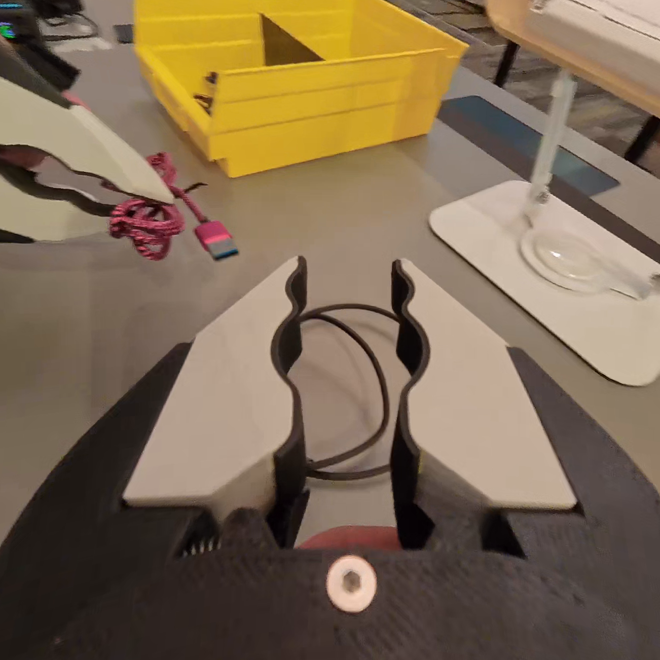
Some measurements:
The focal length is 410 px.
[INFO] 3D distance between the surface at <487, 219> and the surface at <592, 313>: 13 centimeters
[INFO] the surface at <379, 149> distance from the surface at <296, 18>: 21 centimeters
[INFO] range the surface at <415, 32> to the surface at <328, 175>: 22 centimeters
